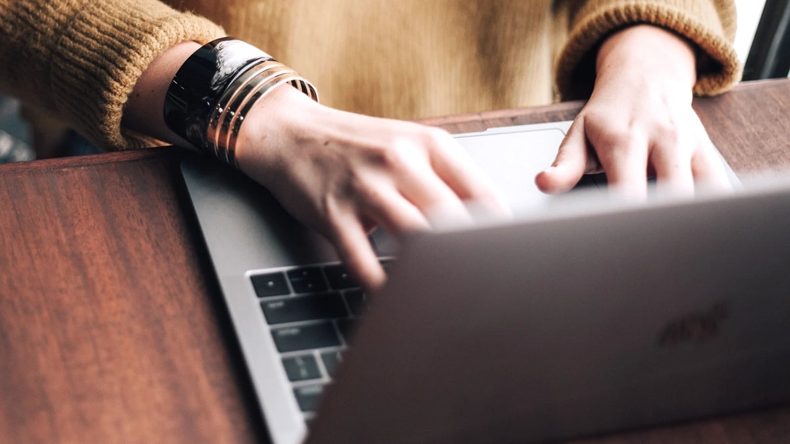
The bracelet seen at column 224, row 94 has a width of 6.8 cm.
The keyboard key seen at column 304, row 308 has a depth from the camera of 46.5 cm.
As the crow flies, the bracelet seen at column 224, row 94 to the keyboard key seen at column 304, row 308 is 14.6 cm.
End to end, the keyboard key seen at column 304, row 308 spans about 3.8 cm.
